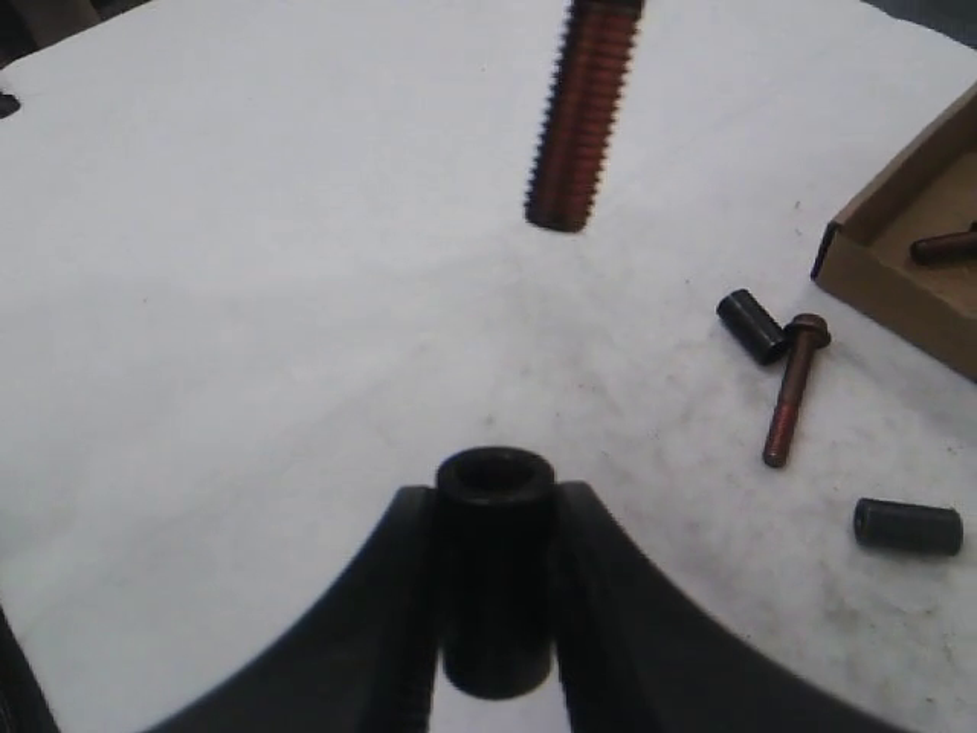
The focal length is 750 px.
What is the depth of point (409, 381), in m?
0.364
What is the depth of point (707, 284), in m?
0.382
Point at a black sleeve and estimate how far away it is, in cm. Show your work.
Position in the image: (495, 603)
Opposite edges: (495, 446), (495, 700)
Size in the image = 700 - 446 = 254 px
True size: about 3.7 cm
Distance from the camera = focal length * true size / size in the image = 750 * 3.7 / 254 = 10.9 cm
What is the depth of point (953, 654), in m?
0.274
